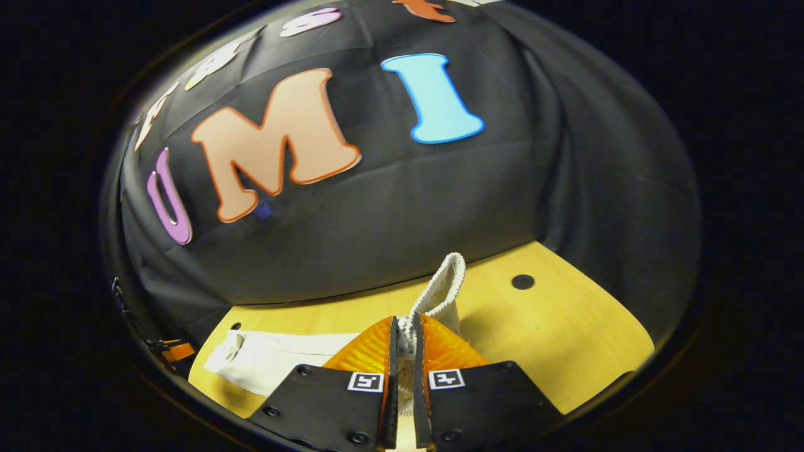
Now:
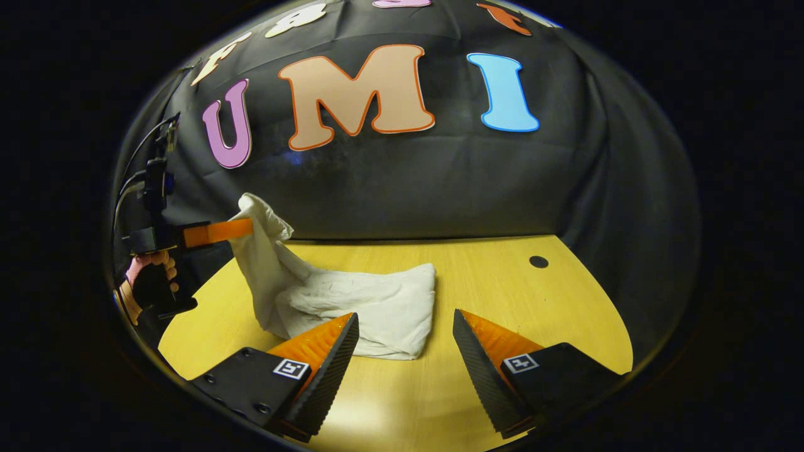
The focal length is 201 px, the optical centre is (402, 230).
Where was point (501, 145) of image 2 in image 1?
[444, 160]
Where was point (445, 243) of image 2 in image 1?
[414, 284]
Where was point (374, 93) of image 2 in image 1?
[285, 138]
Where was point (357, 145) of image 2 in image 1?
[285, 203]
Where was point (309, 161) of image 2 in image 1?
[244, 229]
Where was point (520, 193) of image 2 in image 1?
[482, 209]
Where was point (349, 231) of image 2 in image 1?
[311, 292]
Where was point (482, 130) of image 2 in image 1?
[417, 150]
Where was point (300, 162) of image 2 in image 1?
[239, 231]
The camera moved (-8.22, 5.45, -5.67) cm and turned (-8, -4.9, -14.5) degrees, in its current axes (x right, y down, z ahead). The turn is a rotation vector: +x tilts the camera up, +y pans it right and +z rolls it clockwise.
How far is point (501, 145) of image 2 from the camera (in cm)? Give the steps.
In image 1: (444, 160)
Lens distortion: too large to triangulate
Depth by eye ≈ 41.6 cm
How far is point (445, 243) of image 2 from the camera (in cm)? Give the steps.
In image 1: (414, 284)
Lens distortion: too large to triangulate
Depth by eye ≈ 57.6 cm
